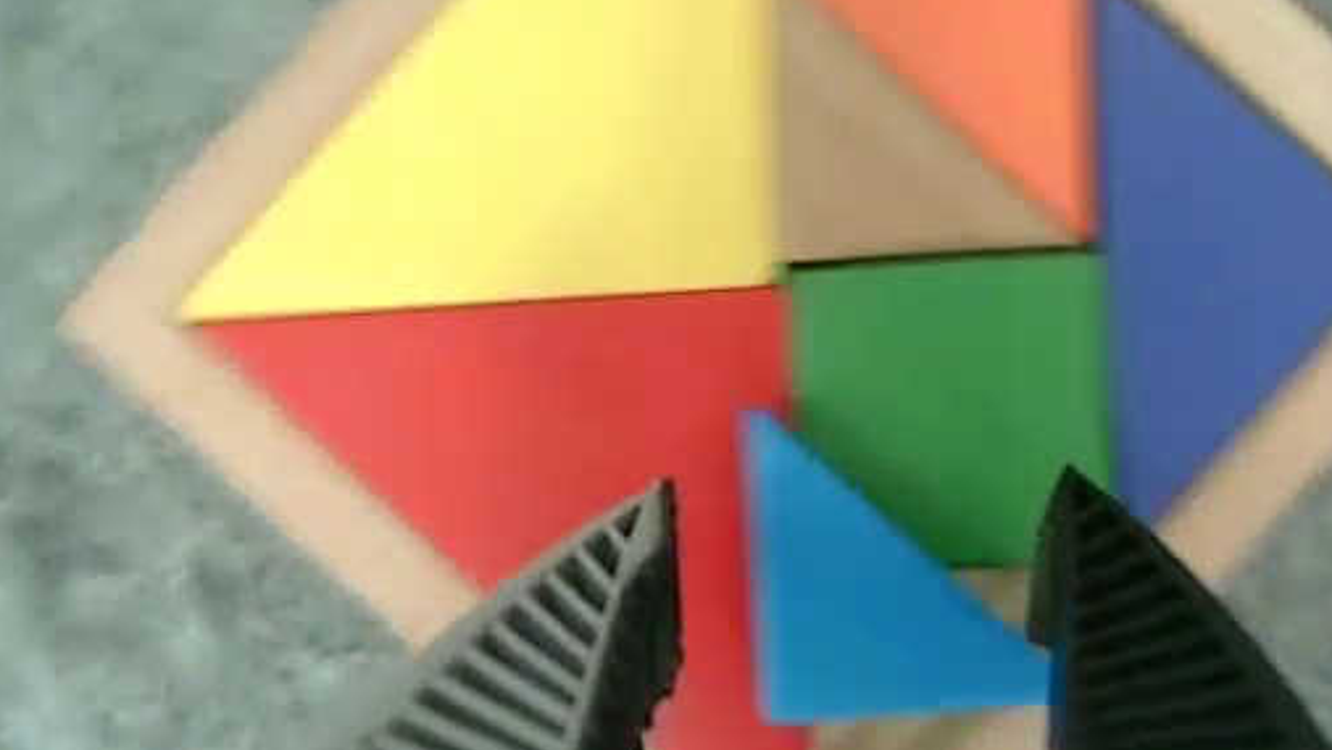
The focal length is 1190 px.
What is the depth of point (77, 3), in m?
0.14
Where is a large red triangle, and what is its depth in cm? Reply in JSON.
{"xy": [527, 432], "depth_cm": 13.1}
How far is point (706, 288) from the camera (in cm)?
13.0
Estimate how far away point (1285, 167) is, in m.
0.13
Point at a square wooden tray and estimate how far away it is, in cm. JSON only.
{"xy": [130, 319], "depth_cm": 13.2}
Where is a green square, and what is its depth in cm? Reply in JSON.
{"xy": [946, 382], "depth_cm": 13.1}
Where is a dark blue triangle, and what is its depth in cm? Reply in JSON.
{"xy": [1222, 222], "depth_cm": 13.0}
